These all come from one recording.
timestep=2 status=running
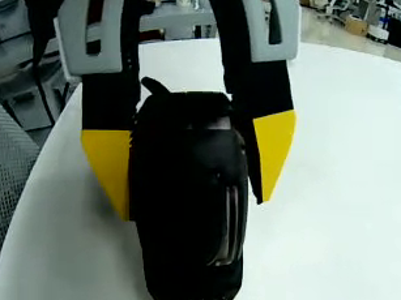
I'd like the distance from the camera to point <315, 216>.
170 mm

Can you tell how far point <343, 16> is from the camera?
3456 mm

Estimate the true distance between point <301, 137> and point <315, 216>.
87 mm

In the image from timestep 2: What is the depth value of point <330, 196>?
184 mm

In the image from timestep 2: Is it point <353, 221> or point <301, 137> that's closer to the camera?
Point <353, 221>

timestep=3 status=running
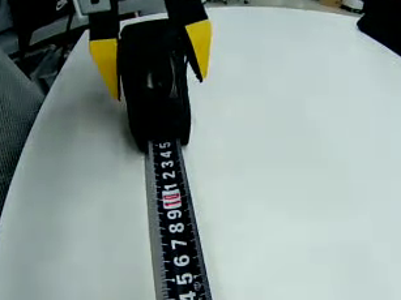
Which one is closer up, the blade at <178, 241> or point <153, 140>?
The blade at <178, 241>

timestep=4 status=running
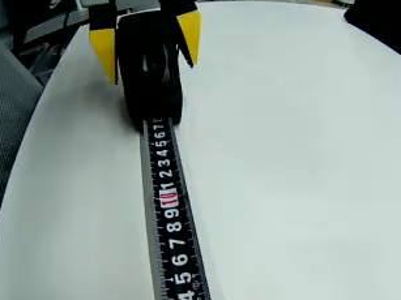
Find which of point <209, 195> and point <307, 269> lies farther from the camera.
Point <209, 195>

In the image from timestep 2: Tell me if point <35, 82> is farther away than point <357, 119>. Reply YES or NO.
YES

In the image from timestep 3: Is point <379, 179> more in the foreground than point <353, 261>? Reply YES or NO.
NO

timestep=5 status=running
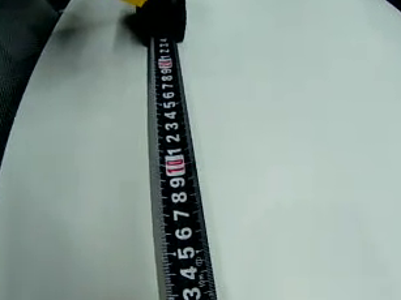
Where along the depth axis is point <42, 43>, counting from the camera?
283 mm

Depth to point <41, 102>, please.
211 mm

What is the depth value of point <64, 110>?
202 mm

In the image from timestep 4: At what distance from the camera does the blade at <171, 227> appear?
146 mm

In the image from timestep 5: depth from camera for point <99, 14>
302 mm

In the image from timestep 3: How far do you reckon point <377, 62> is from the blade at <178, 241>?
410 mm

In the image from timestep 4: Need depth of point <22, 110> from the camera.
274 mm

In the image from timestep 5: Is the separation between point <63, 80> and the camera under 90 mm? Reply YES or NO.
NO

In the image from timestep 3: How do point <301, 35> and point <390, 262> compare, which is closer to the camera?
Point <390, 262>

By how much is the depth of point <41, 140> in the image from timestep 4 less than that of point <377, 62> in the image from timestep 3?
127 mm

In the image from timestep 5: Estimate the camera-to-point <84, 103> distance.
205 mm

